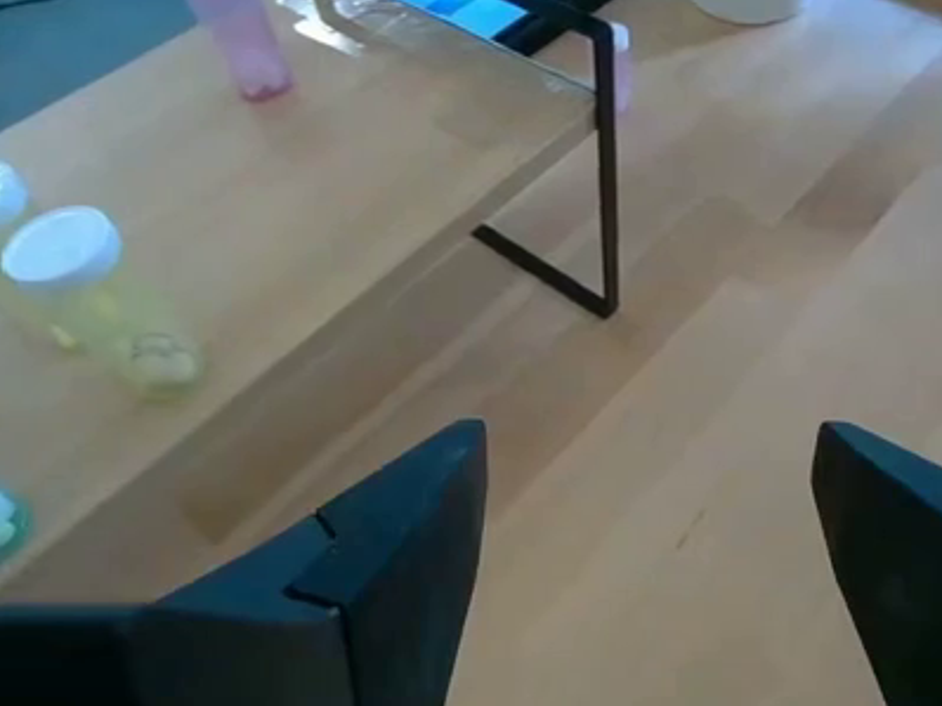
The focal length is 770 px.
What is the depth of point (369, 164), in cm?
30.2
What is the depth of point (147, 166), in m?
0.31
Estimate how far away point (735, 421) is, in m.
0.39
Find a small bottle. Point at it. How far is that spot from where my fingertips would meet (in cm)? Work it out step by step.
Where the fingertips would meet: at (649, 469), depth ≈ 11.0 cm
Small bottle: at (60, 258), depth ≈ 19.5 cm
Ahead = object depth − fingertip depth = 19.5 − 11.0 = 8.5 cm
Right of the fingertips ≈ -14.4 cm
Down from the fingertips ≈ -3.9 cm
Straight-line distance = √(ahead² + right² + down²) = √(8.5² + (-14.4)² + (-3.9)²) = 17.2 cm
